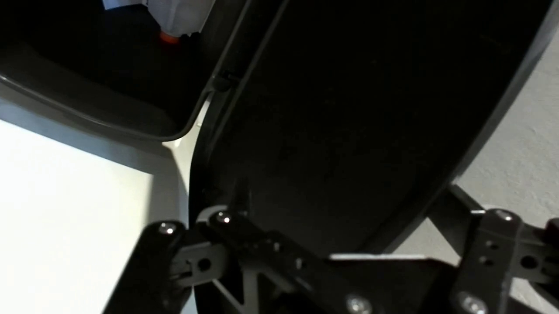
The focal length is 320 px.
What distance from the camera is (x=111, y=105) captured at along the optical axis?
17.11 inches

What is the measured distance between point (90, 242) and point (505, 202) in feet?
1.595

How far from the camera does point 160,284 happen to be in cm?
8.4

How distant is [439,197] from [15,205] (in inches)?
16.09

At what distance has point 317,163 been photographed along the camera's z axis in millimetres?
262

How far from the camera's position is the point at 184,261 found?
4.20 inches

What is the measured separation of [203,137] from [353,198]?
0.282m

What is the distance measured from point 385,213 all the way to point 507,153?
0.317 metres

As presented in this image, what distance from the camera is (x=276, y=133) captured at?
0.324 metres

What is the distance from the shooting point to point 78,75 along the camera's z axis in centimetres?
43.6

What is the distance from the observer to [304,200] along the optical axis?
26.9cm

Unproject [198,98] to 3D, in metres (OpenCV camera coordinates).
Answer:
(-0.106, -0.076, 0.409)

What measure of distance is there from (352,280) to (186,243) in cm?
5.6

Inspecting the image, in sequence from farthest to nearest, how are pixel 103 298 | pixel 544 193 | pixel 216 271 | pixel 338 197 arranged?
pixel 544 193 → pixel 103 298 → pixel 338 197 → pixel 216 271

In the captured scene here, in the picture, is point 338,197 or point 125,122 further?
point 125,122

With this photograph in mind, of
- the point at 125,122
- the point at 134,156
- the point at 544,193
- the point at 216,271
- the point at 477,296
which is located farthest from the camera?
the point at 134,156

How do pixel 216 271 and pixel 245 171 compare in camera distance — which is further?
pixel 245 171

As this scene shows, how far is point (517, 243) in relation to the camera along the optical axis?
96 millimetres

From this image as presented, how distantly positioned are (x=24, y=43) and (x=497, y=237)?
51.6 centimetres

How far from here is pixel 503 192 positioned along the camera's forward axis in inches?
15.50

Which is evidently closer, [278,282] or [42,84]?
[278,282]

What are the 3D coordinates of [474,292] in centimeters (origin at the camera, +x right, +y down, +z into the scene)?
(4.4, 3.0, 7.2)

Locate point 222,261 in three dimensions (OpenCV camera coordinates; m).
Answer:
(-0.021, 0.037, 0.114)
